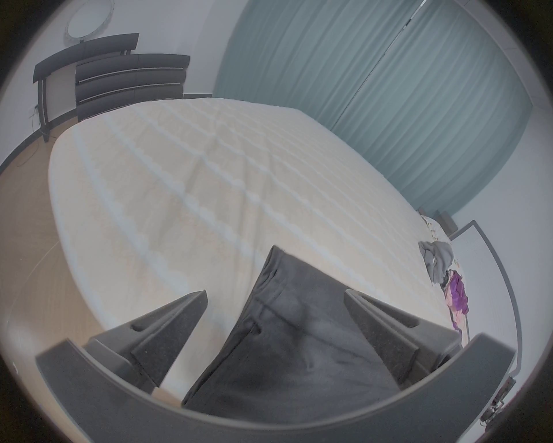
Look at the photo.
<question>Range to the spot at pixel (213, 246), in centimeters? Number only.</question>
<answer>15.4</answer>
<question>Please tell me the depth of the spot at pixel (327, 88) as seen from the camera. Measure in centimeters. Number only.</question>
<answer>108.6</answer>
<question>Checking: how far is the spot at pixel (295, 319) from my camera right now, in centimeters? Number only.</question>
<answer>14.1</answer>
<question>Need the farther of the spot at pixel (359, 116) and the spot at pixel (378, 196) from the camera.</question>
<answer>spot at pixel (359, 116)</answer>
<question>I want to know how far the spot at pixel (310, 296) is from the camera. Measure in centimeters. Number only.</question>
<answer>16.6</answer>
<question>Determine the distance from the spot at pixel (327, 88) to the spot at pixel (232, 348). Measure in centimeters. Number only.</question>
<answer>177.4</answer>
